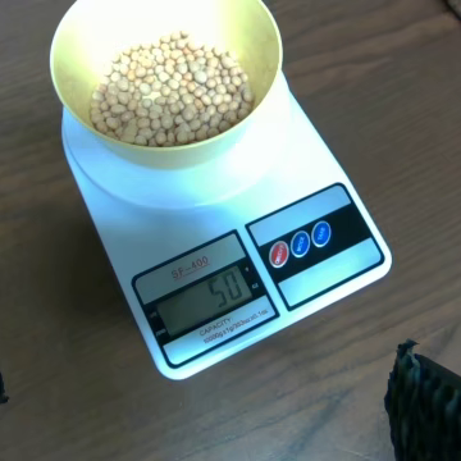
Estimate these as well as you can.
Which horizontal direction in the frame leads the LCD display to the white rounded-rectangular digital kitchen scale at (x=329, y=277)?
right
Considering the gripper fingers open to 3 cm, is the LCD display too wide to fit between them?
No.
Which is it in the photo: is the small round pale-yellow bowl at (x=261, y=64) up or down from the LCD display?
up
